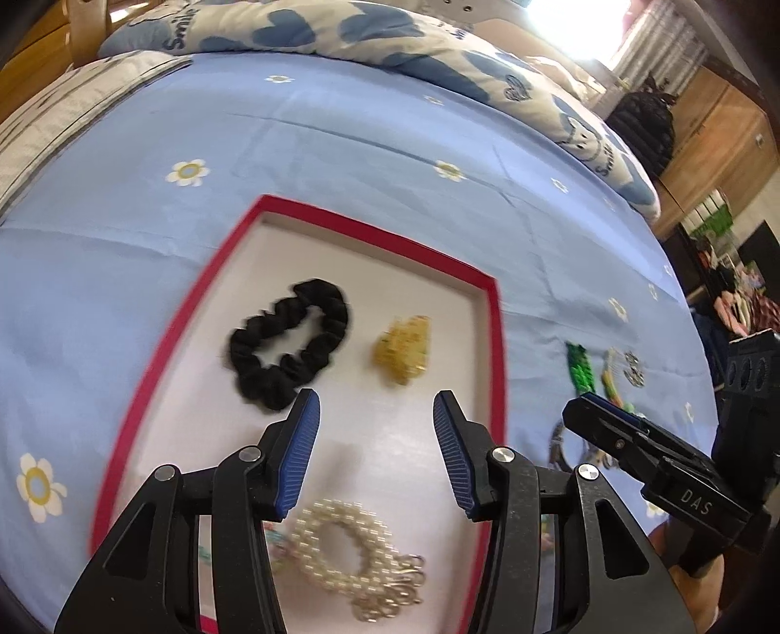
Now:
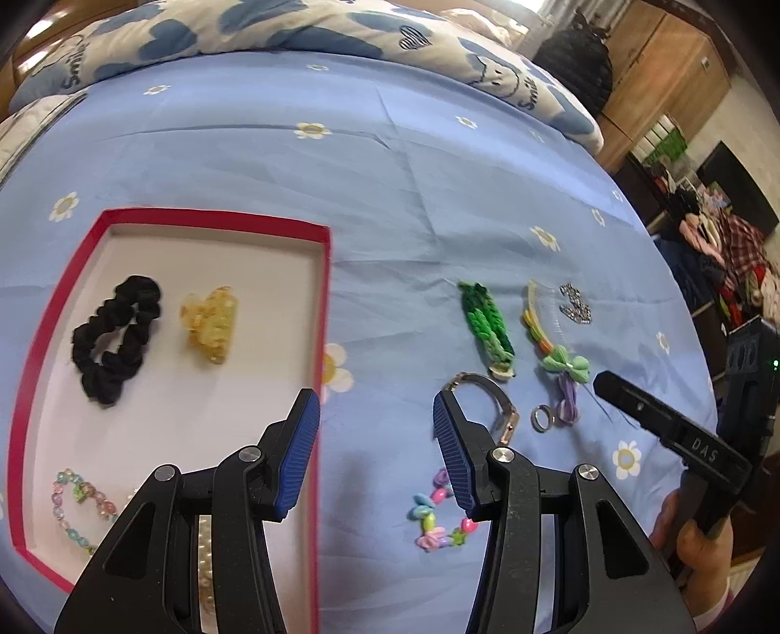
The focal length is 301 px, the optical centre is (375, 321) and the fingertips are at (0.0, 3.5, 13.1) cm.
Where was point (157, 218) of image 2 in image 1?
[328, 222]
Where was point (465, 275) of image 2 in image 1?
[569, 336]
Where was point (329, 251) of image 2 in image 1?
[497, 301]
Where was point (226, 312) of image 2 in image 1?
[427, 340]
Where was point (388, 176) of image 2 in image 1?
[517, 235]
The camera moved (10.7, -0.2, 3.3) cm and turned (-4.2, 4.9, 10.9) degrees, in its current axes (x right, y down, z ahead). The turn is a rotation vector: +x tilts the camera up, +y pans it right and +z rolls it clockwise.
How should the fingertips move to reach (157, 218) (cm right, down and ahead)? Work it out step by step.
Same point in image 1: (328, 222)
Lens distortion: too large to triangulate
Depth by eye: about 18.9 cm
Right of the camera: about -17.9 cm
Down from the camera: about -8.4 cm
From the fingertips = (right, down, depth) - fingertips = (-17.9, -8.4, 18.9) - (0.0, 3.5, 13.1) = (-17.9, -11.9, 5.8) cm
Is that point where the fingertips would close? no
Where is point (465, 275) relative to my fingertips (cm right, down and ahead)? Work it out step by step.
Same point in image 1: (569, 336)
Lens distortion: too large to triangulate
Depth by eye: about 26.9 cm
Right of the camera: about 8.3 cm
Down from the camera: about -4.2 cm
From the fingertips = (right, down, depth) - fingertips = (8.3, -4.2, 26.9) - (0.0, 3.5, 13.1) = (8.3, -7.7, 13.8) cm
Is that point where the fingertips would close? no
